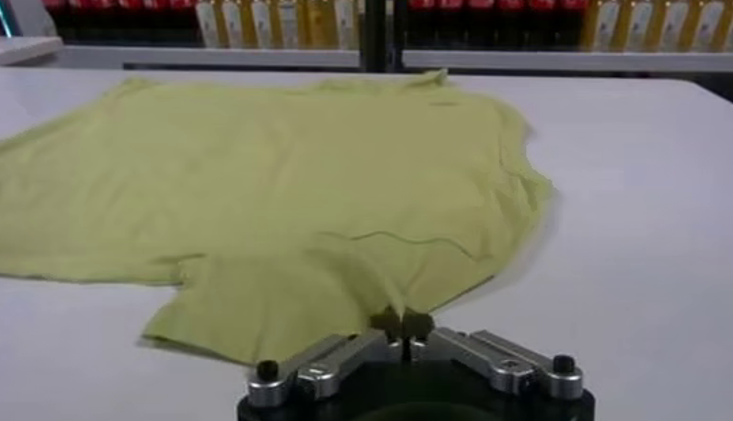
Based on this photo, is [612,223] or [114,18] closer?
[612,223]

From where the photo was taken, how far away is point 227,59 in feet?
3.974

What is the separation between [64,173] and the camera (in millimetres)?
414

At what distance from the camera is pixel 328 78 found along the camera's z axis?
0.656m

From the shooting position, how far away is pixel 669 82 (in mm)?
608

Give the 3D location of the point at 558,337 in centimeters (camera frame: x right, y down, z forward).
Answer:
(10.1, 6.7, 23.0)

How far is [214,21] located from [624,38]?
1.018m

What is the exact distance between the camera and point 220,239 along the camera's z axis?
314mm

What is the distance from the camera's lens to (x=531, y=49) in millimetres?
1086

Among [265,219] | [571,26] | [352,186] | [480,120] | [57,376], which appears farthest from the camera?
[571,26]

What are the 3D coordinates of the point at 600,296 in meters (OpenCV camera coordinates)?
(0.137, 0.051, 0.255)

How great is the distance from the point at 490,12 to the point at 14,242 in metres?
1.052

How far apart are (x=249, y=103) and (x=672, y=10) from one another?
99.9 centimetres

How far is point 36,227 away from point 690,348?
0.426 meters

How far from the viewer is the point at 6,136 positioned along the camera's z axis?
49.8 cm

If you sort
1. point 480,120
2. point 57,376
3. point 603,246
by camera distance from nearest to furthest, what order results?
point 57,376 → point 603,246 → point 480,120

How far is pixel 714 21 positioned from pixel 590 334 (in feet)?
3.708

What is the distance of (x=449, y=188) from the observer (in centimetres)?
36.4

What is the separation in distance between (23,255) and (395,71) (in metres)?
0.929

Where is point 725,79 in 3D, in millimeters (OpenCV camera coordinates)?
(968, -354, 1167)

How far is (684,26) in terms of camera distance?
1.007 m

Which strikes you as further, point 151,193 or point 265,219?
point 151,193
